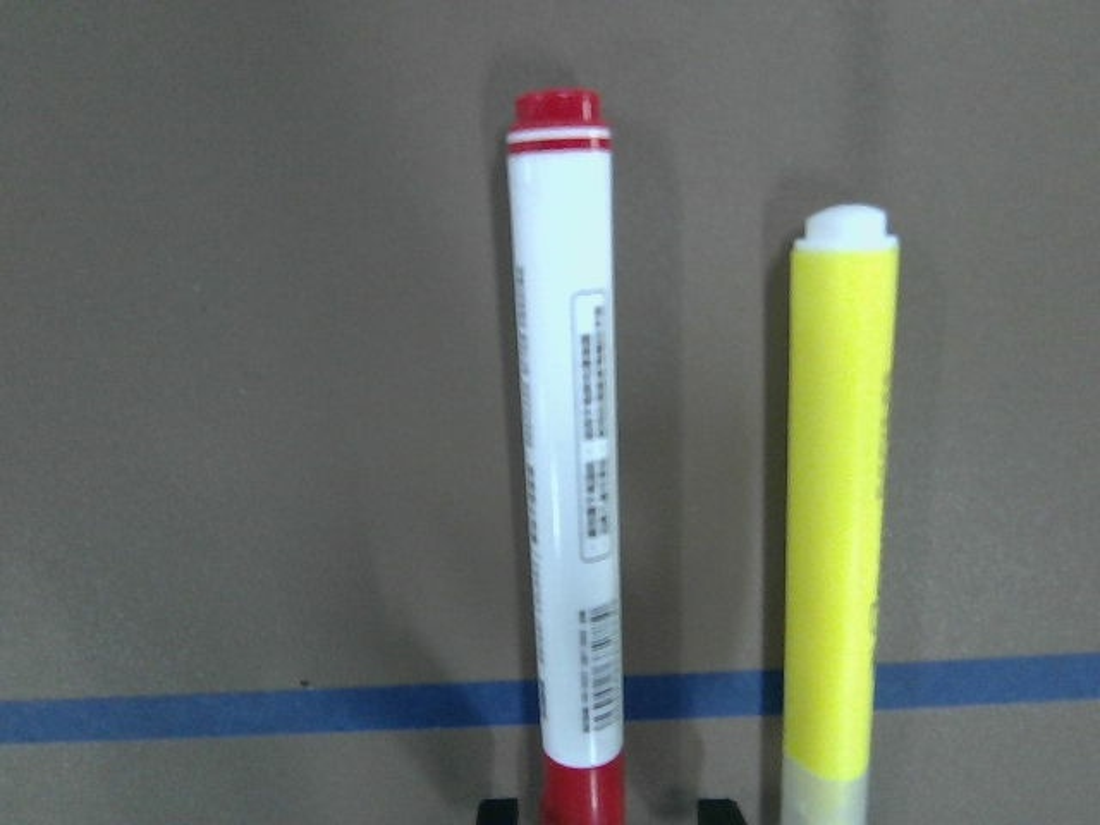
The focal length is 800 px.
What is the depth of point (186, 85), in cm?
12.8
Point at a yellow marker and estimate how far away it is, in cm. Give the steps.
Location: (839, 516)
Edges: (785, 514), (883, 515)
Apparent size = sqrt((883 - 785)^2 + (515 - 514)^2) = 98 px
Real size ≈ 1.6 cm
Distance = focal length * real size / apparent size = 800 * 1.6 / 98 = 13.1 cm
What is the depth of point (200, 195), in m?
0.13
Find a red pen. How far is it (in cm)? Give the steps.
Location: (576, 464)
Edges: (525, 457), (616, 455)
Apparent size = sqrt((616 - 525)^2 + (457 - 455)^2) = 91 px
Real size ≈ 1.5 cm
Distance = focal length * real size / apparent size = 800 * 1.5 / 91 = 13.2 cm
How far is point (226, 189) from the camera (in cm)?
13.2
